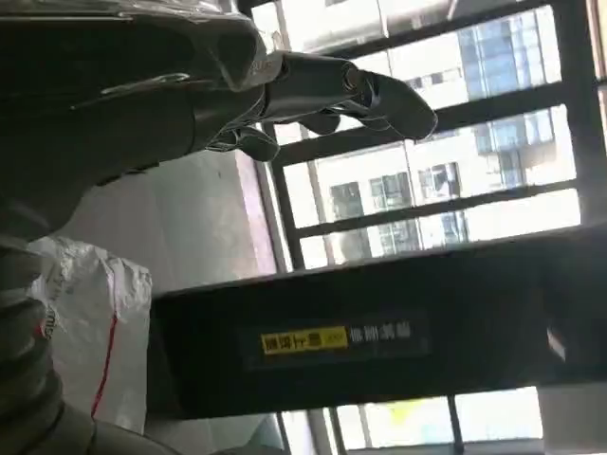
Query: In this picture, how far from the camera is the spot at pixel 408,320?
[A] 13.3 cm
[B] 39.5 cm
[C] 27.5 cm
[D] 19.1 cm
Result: [B]
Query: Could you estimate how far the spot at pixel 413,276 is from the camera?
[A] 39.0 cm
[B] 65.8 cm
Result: [A]
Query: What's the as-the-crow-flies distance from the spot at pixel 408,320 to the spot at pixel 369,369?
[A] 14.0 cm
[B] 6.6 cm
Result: [B]
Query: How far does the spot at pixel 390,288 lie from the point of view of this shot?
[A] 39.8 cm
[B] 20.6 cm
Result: [A]
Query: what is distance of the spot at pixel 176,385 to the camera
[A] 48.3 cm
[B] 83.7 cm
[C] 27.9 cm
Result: [A]
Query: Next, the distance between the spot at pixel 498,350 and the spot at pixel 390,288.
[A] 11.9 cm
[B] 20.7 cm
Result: [A]
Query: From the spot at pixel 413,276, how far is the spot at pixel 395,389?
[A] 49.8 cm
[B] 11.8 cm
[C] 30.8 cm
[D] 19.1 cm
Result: [B]
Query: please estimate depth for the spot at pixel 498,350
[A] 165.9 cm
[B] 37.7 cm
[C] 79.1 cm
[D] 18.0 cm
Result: [B]
